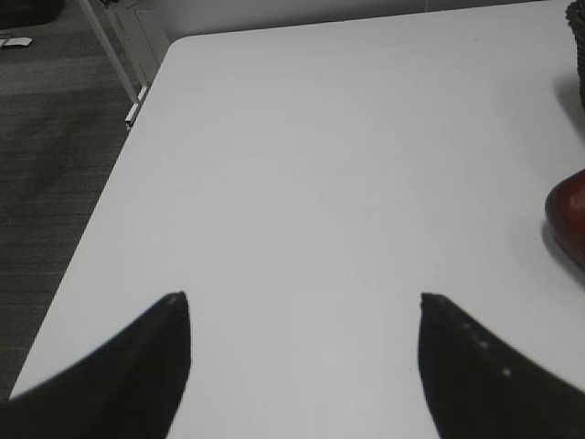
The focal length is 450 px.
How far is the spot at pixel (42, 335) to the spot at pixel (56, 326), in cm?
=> Around 1.2 cm.
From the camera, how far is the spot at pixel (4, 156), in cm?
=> Looks like 163.3 cm.
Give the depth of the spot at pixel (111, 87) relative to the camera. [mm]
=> Roughly 1809 mm from the viewpoint.
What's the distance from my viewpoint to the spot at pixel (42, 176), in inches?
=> Its depth is about 61.0 in.
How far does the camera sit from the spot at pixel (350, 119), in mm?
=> Estimated at 477 mm.
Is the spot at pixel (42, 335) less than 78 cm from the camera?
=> yes
